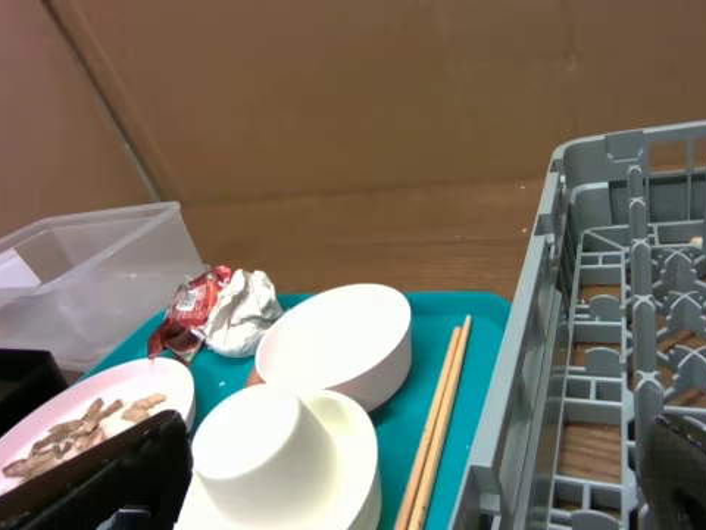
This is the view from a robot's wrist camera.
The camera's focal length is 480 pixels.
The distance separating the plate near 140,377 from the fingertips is 43.0 centimetres.
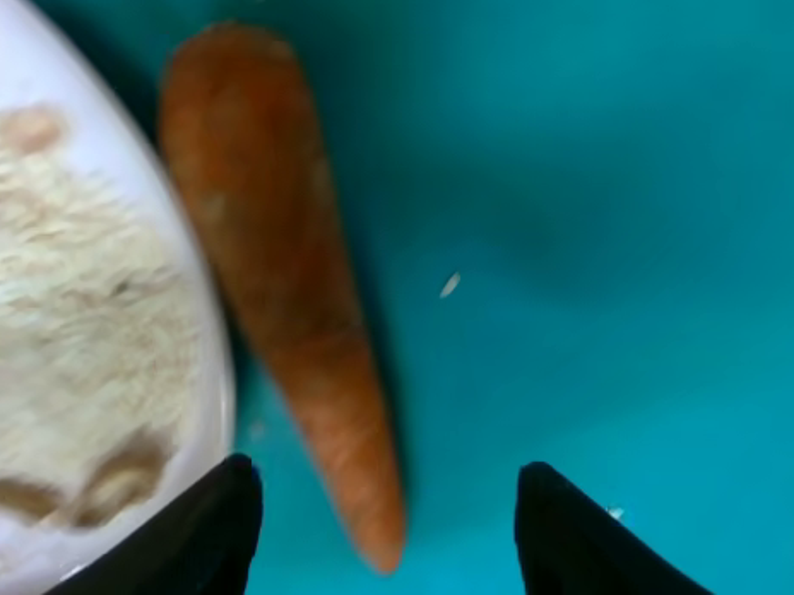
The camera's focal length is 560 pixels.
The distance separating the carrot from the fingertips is 6.2 centimetres.
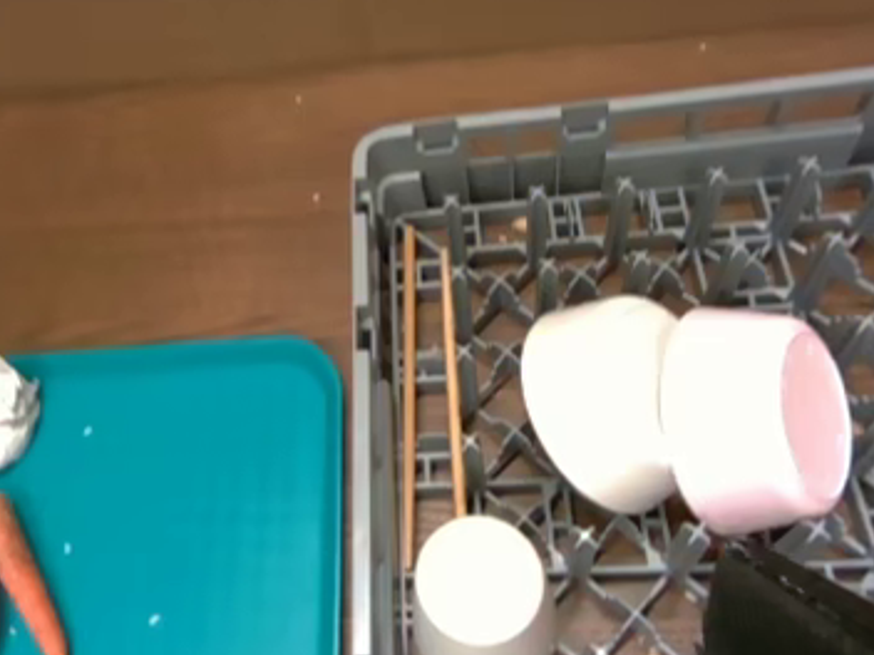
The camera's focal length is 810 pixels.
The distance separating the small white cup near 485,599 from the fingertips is 28.5 centimetres.
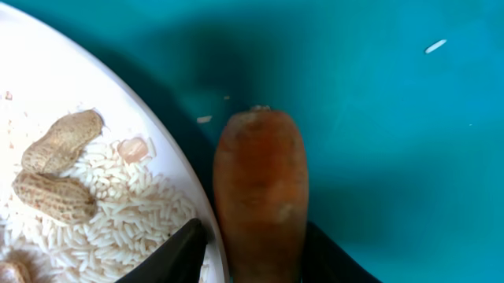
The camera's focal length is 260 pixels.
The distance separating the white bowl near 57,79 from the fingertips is 8.9 centimetres.
